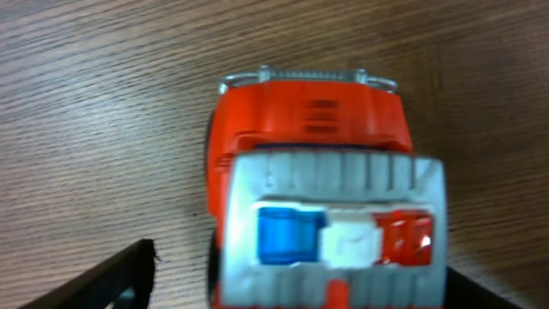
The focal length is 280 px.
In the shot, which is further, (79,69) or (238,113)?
(79,69)

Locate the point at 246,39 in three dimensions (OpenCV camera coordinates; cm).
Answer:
(-1.2, -4.7, 11.2)

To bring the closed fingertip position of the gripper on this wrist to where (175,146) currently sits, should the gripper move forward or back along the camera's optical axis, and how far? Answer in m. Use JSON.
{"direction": "forward", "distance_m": 0.023}

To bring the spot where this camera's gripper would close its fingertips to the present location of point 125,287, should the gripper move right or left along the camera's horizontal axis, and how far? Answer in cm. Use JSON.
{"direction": "left", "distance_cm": 4.1}

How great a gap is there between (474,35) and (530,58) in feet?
0.08

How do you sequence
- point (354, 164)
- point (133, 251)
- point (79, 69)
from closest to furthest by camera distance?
point (354, 164) < point (133, 251) < point (79, 69)

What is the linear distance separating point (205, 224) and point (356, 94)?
0.285 ft

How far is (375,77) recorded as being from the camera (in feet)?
0.37

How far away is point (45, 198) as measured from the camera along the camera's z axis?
0.396ft

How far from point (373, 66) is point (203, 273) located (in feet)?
0.38

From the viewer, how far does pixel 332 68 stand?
11.3 cm

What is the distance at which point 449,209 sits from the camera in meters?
0.12

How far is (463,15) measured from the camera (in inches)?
4.37

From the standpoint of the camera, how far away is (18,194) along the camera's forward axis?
12.0 cm

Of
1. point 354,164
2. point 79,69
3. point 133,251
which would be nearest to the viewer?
point 354,164

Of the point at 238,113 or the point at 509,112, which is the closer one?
the point at 238,113

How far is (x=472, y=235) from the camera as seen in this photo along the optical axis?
12.5 cm

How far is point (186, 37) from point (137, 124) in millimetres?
41

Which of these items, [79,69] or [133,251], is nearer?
[133,251]

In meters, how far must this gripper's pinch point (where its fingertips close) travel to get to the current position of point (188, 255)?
0.05

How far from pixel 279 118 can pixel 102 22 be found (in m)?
0.09

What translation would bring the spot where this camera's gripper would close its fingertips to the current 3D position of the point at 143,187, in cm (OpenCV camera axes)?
(-5.6, -2.0, 2.5)

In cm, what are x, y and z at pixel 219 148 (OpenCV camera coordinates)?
(-1.4, -0.2, 7.1)

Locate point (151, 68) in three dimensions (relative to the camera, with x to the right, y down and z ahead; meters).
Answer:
(-0.051, -0.036, 0.113)

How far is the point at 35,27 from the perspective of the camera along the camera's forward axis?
11.0 centimetres

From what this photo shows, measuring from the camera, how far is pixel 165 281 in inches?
4.99

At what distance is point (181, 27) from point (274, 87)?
0.212 ft
